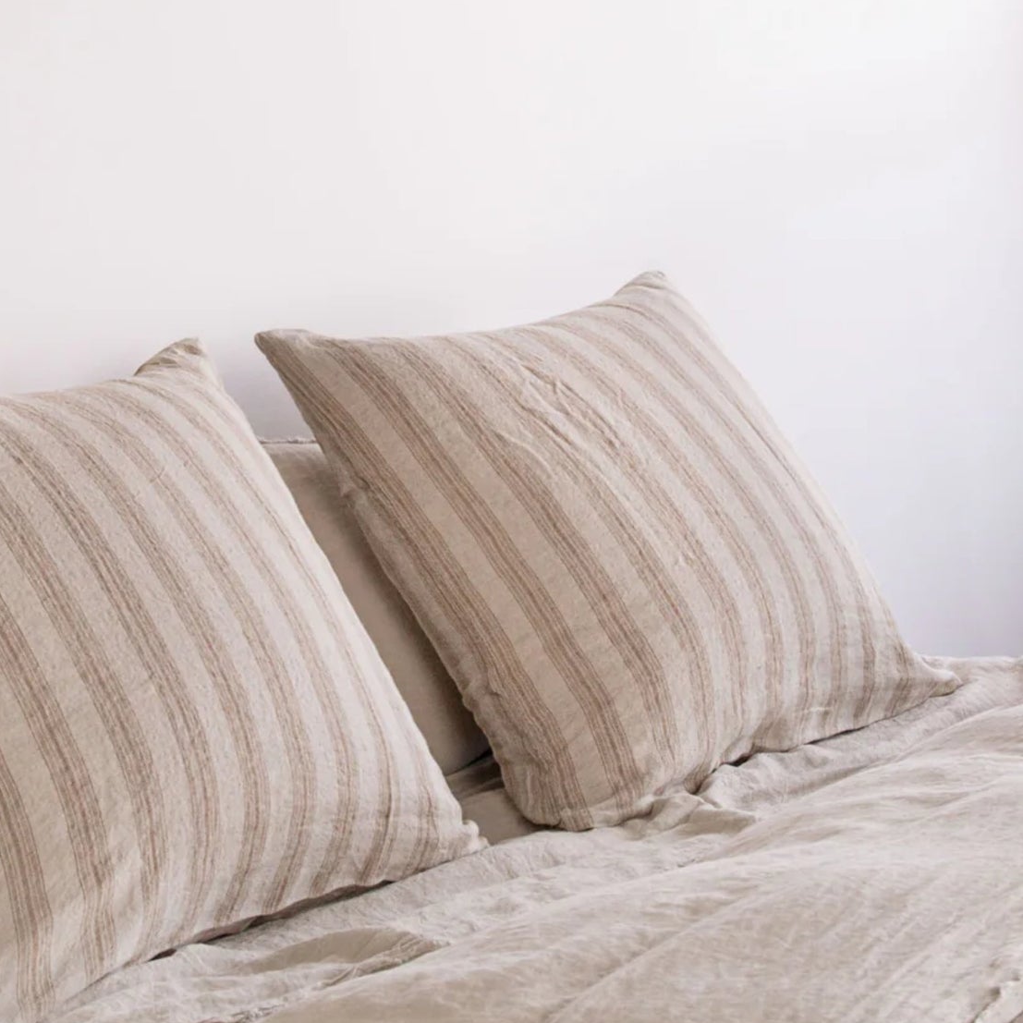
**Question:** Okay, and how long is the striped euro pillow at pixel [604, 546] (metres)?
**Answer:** 0.71 m

